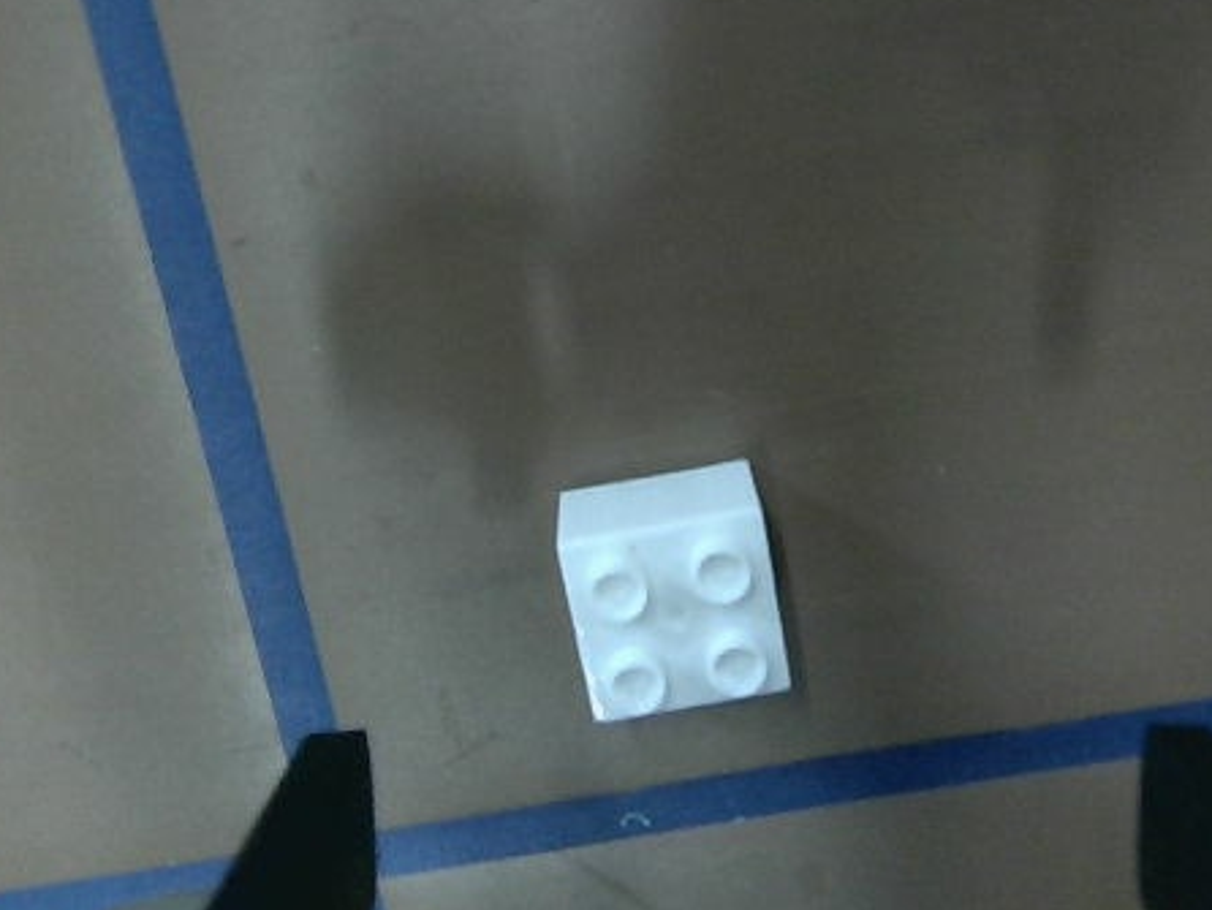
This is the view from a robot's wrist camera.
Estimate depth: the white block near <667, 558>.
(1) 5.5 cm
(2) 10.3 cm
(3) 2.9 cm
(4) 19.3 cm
4
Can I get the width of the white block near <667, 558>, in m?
0.032 m.
